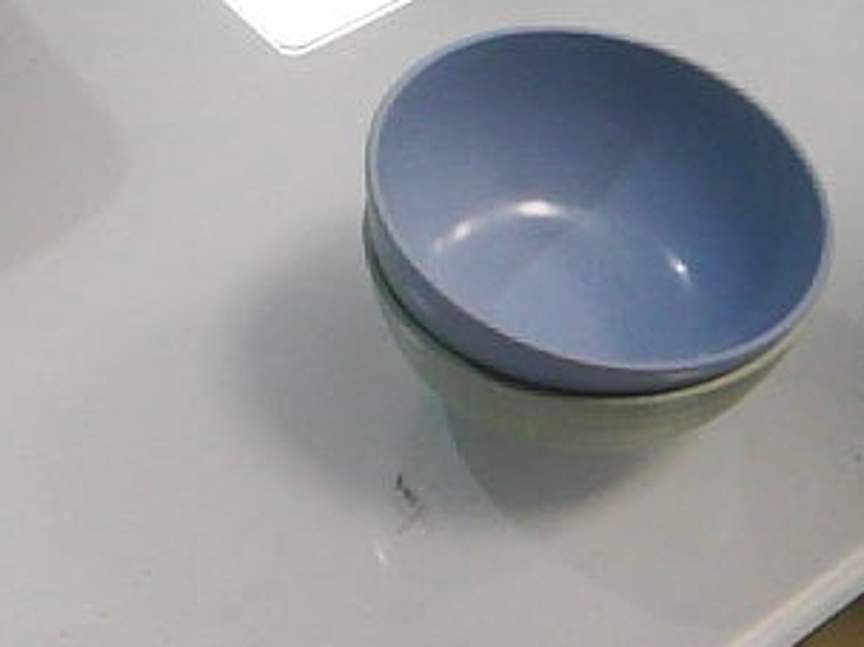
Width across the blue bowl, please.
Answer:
133 mm.
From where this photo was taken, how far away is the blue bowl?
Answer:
452 mm.
